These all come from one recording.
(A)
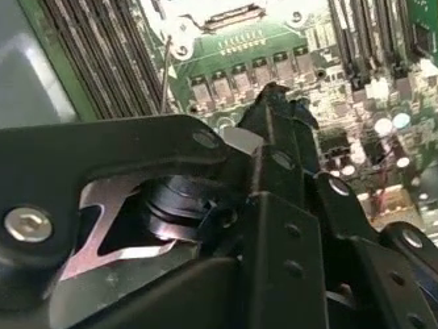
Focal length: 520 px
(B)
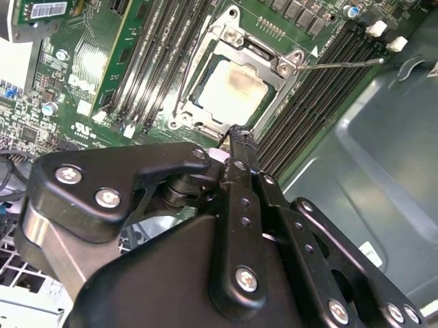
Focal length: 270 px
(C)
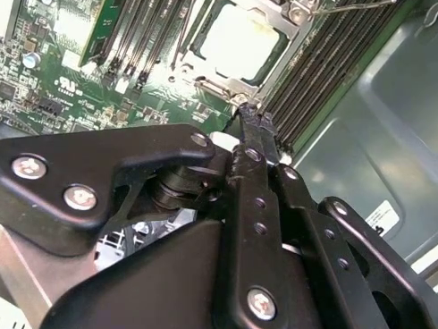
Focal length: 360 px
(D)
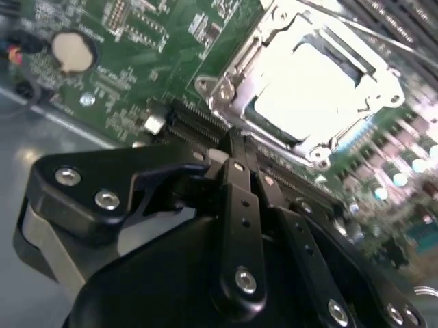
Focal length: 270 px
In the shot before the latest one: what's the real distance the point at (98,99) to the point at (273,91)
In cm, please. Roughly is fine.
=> 13 cm.
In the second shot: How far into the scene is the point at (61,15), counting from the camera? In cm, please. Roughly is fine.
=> 15 cm.
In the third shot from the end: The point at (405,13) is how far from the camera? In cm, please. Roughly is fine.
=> 19 cm.
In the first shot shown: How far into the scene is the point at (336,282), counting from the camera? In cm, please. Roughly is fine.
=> 10 cm.
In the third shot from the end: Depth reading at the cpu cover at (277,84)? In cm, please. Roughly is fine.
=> 20 cm.
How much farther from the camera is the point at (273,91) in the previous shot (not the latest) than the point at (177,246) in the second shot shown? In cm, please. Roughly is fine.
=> 19 cm.
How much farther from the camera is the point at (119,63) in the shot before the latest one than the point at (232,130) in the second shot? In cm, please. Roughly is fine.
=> 8 cm.
